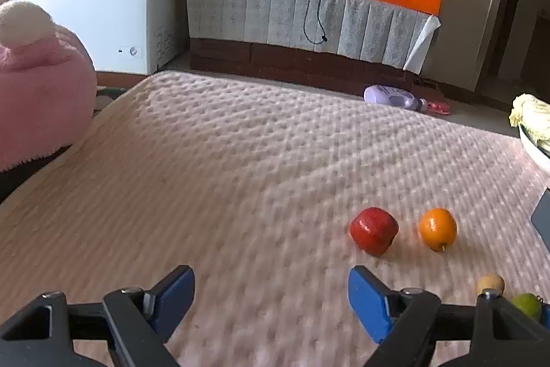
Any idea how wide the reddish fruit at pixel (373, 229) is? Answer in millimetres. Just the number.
33
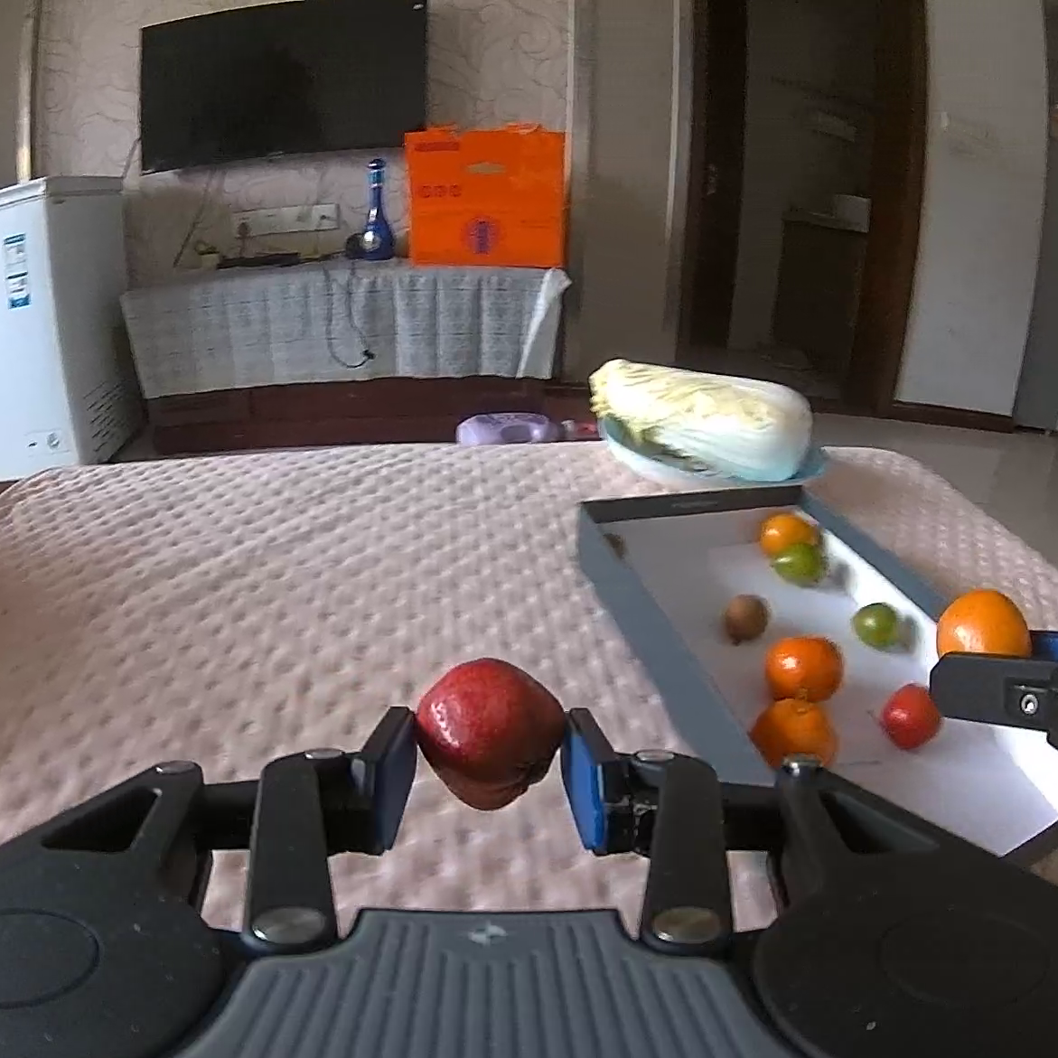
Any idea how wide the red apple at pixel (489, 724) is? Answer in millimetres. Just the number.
30
